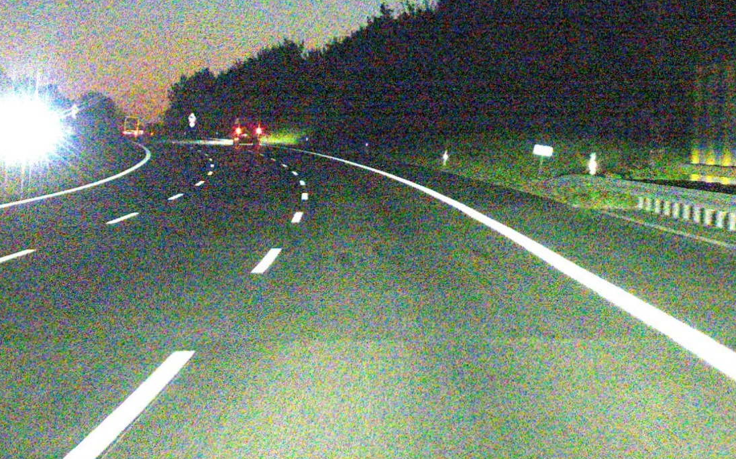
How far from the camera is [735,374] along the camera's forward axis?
1561cm

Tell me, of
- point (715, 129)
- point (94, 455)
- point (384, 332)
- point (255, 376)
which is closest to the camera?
point (94, 455)

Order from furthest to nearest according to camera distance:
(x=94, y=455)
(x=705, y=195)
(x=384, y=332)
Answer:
(x=705, y=195), (x=384, y=332), (x=94, y=455)

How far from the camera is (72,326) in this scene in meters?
19.7

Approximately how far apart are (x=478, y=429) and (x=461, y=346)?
5.12m

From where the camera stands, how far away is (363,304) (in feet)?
74.4

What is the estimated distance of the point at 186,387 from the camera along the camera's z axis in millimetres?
14838

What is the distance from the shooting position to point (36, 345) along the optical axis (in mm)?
18098

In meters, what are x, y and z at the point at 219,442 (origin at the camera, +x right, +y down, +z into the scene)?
(-0.78, 1.11, 12.11)

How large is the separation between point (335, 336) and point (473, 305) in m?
3.68

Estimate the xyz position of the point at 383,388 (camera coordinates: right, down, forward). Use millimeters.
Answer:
(97, 1007, 14643)

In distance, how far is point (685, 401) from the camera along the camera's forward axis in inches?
550

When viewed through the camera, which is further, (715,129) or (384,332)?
(715,129)

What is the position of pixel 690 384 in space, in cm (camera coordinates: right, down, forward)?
(210, 101, 1498)

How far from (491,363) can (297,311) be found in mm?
5487

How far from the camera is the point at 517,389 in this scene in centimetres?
1465

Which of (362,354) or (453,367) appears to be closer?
(453,367)

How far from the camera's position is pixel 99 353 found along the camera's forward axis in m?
17.5

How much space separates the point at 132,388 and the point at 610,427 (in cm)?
364

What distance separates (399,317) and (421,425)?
7978 mm

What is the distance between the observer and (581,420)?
13.0m

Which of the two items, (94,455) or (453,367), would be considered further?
(453,367)

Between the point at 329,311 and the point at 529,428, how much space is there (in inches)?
355
